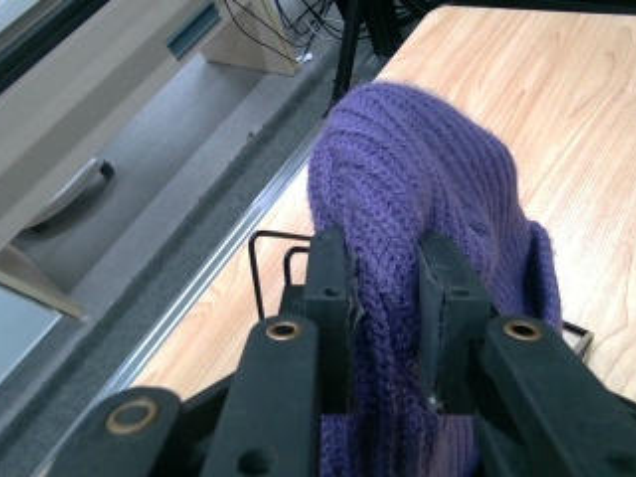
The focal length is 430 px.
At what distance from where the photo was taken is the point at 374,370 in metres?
0.090

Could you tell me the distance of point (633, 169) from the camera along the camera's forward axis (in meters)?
0.356

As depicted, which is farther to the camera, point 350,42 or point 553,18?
point 350,42

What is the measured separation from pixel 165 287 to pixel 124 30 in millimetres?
737

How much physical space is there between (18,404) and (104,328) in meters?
0.288

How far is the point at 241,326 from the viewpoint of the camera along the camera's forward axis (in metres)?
0.417

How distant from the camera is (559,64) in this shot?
451 millimetres

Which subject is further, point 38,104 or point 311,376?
point 38,104

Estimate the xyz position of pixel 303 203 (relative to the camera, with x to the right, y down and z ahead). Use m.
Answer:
(-0.016, -0.038, 0.474)

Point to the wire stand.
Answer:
[257,271]

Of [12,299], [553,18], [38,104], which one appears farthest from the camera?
[12,299]

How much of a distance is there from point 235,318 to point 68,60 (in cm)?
104.4

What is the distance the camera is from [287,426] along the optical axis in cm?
5.3

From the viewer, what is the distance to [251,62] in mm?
1819

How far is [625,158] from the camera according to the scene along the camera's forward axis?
0.364 metres

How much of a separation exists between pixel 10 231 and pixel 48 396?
0.481 meters

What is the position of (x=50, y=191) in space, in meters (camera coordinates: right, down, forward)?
(-0.732, -0.128, 1.205)

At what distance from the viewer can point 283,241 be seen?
0.456 meters
